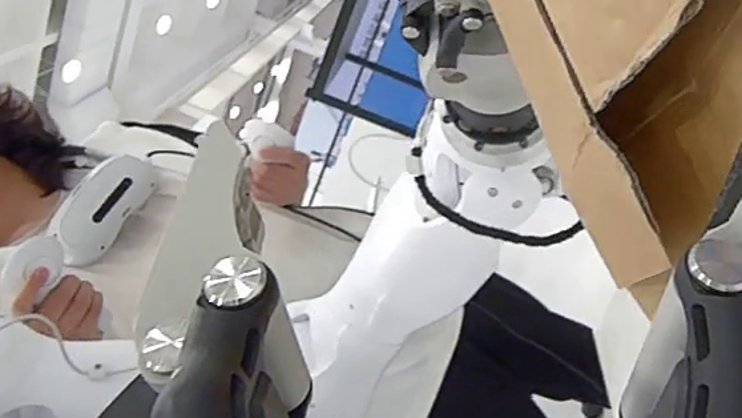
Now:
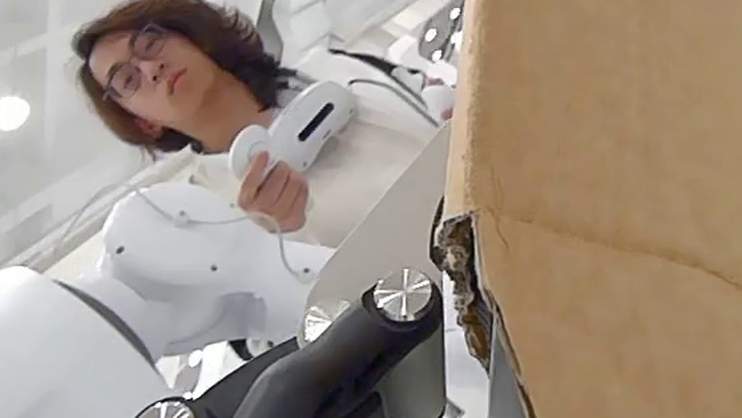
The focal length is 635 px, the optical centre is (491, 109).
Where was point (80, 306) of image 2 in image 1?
out of view
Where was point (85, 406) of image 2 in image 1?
out of view
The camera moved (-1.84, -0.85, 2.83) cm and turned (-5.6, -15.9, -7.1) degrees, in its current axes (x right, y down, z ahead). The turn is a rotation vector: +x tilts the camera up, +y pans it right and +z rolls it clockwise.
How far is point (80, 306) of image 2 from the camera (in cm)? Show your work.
In image 1: out of view, so can't triangulate
Estimated depth ≈ 38.6 cm
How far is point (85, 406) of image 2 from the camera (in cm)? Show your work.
In image 1: out of view, so can't triangulate
Estimated depth ≈ 34.3 cm
